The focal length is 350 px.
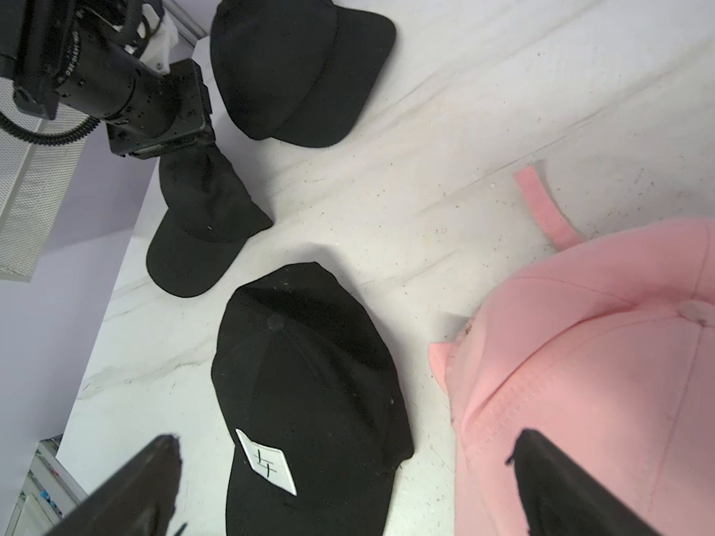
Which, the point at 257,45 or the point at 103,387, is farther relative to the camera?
the point at 103,387

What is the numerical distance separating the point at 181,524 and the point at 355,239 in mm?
346

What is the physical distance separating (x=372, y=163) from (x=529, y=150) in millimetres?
153

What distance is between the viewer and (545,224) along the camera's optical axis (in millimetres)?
287

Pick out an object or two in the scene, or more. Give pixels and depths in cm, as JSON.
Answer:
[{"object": "bunched black cap", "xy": [200, 225], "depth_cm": 41.2}]

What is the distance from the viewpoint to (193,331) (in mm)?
457

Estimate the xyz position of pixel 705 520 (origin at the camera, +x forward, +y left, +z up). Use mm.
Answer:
(129, -117, -79)

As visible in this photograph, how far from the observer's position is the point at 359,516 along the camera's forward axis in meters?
0.29

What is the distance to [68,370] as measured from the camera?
0.58 metres

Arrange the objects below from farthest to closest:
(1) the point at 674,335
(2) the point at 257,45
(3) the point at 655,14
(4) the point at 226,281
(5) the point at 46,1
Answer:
(4) the point at 226,281, (2) the point at 257,45, (3) the point at 655,14, (5) the point at 46,1, (1) the point at 674,335

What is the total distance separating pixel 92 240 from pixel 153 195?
0.410ft

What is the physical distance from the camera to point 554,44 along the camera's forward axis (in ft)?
1.05

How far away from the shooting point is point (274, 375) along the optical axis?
10.74 inches

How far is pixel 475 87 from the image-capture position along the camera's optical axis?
34.8 cm

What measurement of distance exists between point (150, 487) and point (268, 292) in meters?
0.24

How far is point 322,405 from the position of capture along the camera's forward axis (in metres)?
0.26

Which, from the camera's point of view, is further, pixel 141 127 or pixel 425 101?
pixel 425 101

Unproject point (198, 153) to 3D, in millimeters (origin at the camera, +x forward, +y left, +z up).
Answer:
(399, 187, 126)
